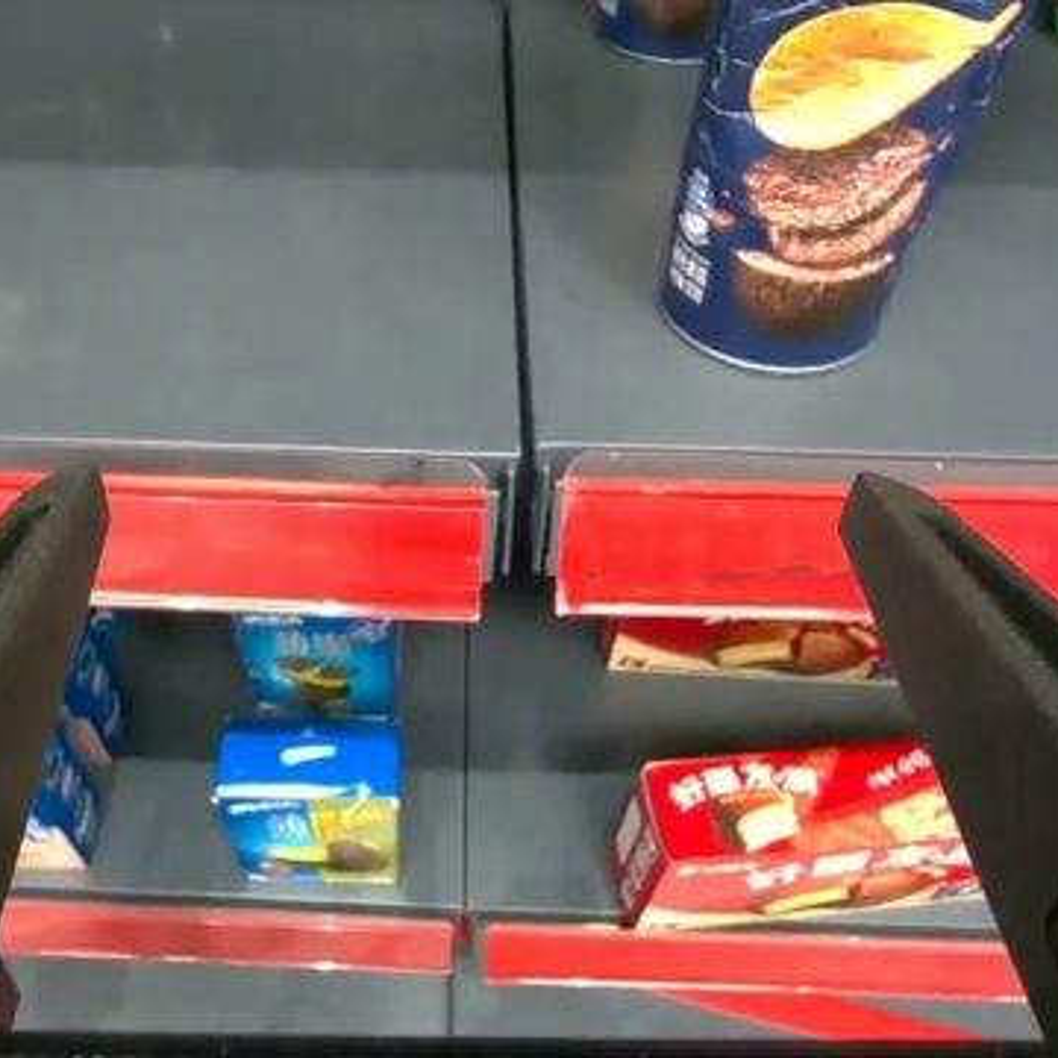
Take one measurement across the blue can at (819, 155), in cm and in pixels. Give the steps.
Actual span: about 6.0 cm
Edges: (697, 101), (931, 205)
Span in pixels = sqrt((931 - 697)^2 + (205 - 101)^2) = 256 px
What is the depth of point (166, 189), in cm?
31.8
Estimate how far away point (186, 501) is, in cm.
23.7
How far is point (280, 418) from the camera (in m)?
0.250
